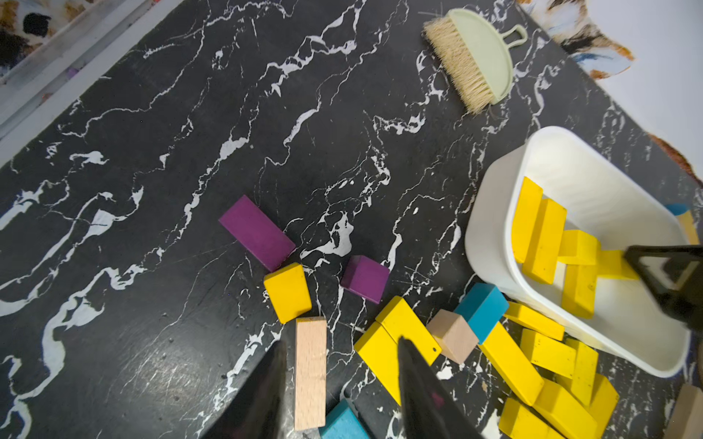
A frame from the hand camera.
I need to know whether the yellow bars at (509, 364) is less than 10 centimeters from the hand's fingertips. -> No.
